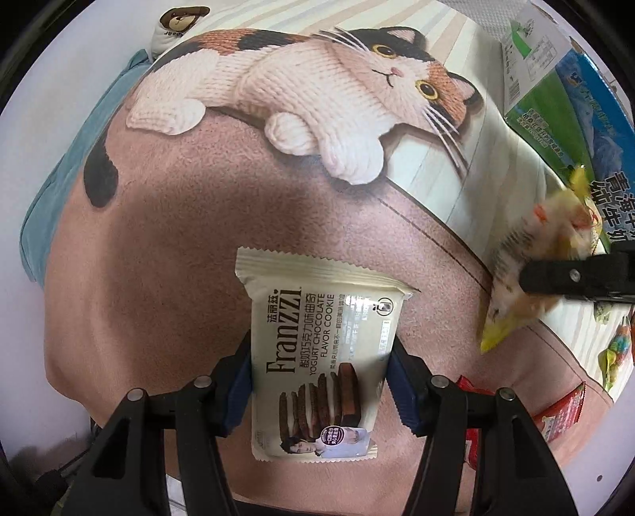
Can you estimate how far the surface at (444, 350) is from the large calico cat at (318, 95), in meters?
Roughly 0.152 m.
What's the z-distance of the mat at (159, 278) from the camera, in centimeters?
That's 10.6 cm.
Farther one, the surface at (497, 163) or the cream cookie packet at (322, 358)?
The surface at (497, 163), I'd say.
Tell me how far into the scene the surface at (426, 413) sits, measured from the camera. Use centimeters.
Roughly 6.1 cm.
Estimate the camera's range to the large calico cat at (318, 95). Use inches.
3.8 in, roughly.
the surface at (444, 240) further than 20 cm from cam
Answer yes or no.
no
